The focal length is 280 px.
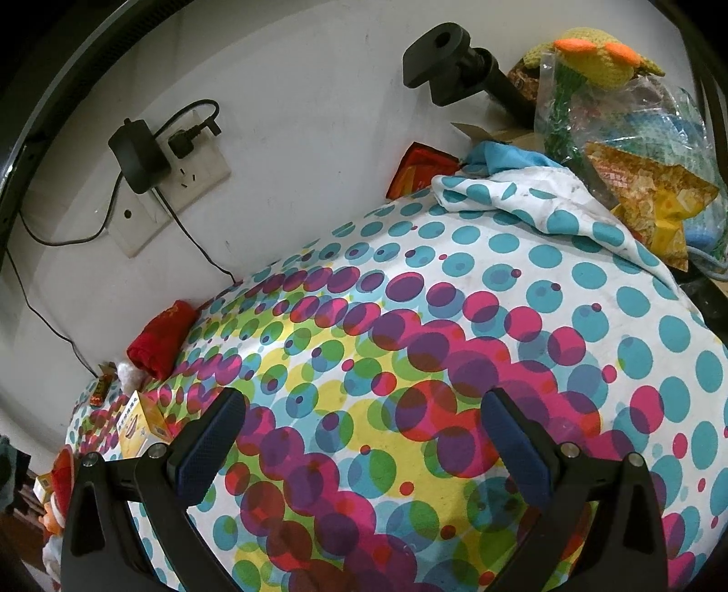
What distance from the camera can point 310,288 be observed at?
243 millimetres

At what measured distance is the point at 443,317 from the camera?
162 mm

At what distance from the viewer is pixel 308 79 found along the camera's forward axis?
0.647 feet

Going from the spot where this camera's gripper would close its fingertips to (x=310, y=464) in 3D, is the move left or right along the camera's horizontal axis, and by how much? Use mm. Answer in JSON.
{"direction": "left", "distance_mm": 29}

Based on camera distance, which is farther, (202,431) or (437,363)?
(437,363)

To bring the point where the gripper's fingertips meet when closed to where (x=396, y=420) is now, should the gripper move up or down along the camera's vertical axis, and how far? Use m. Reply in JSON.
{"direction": "down", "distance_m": 0.019}

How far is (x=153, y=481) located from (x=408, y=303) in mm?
168

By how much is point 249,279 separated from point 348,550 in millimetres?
291

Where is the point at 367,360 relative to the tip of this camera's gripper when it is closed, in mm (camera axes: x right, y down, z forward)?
(2, -6, 36)

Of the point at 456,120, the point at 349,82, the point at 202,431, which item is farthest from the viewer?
the point at 456,120

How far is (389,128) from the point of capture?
24.7cm

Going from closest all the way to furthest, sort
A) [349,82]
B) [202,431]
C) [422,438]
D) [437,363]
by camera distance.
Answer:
[202,431] → [422,438] → [437,363] → [349,82]

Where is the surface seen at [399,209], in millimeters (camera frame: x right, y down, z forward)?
(38, -103, 275)

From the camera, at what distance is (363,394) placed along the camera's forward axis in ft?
0.492

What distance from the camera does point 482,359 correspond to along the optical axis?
133mm

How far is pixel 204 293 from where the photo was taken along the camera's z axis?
1.028 ft

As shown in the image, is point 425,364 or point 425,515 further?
point 425,364

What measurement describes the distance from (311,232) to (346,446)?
0.777 ft

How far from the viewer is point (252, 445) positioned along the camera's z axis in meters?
0.154

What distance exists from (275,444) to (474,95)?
1.260ft

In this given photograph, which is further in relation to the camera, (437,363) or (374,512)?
(437,363)

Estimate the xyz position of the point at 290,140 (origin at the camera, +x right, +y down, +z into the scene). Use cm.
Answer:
(-7.1, -16.6, 23.4)

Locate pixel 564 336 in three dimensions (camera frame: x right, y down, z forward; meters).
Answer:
(0.105, 0.014, 0.118)

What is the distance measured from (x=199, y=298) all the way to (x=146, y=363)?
113 mm

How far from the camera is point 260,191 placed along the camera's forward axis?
0.851ft

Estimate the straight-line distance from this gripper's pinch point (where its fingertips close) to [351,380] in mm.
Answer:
32

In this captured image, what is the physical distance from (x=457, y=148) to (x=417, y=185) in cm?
7.1
